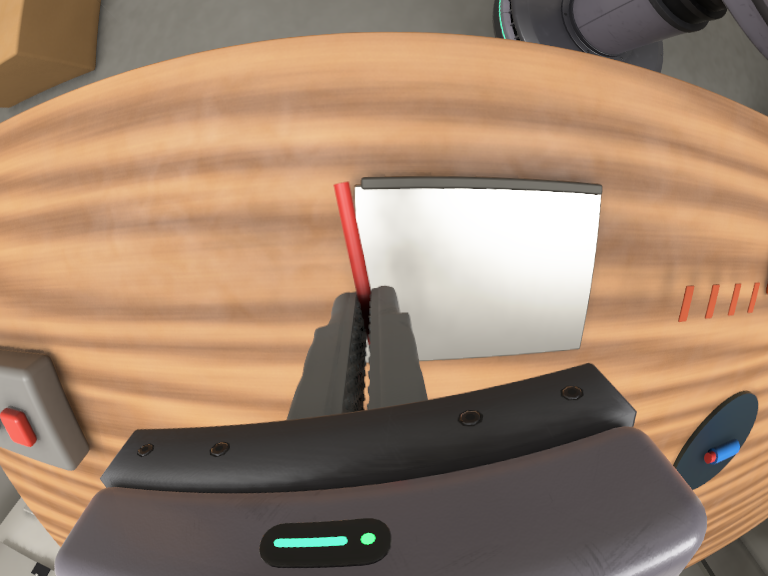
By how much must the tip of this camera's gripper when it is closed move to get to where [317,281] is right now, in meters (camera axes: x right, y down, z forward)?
(-0.039, -0.016, 0.078)

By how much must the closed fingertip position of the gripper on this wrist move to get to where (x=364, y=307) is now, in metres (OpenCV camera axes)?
(-0.002, -0.003, -0.008)

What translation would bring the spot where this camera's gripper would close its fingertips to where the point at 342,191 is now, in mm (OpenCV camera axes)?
(-11, -54, -26)

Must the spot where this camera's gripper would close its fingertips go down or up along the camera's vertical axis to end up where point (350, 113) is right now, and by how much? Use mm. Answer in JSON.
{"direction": "up", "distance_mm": 125}

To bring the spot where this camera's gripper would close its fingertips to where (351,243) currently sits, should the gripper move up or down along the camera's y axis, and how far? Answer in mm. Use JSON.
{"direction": "up", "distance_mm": 32}

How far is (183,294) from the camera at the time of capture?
26.3 centimetres

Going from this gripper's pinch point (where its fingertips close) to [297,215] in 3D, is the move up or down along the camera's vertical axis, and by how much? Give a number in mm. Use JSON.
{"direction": "up", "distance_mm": 61}

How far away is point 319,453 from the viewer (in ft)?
0.209

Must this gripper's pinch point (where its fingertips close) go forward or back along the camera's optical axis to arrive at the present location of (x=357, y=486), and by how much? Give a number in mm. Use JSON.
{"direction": "back", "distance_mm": 128}

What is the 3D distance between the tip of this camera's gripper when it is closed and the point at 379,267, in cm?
7.2

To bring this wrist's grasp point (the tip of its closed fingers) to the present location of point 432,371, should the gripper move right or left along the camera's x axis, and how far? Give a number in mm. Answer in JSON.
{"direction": "right", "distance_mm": 46}

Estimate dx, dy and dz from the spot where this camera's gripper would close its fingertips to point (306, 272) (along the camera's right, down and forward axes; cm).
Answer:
(-4.7, -2.3, 7.5)

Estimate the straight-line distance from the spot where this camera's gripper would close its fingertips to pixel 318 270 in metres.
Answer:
0.088

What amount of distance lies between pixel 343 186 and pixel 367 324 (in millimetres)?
66

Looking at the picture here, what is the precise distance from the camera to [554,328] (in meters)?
0.274

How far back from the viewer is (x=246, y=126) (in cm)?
22.5

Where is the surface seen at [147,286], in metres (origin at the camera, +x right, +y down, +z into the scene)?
(-0.187, -0.001, 0.259)

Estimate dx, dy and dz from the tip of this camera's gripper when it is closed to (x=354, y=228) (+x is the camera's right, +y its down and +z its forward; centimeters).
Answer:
(-0.6, -3.8, -2.0)
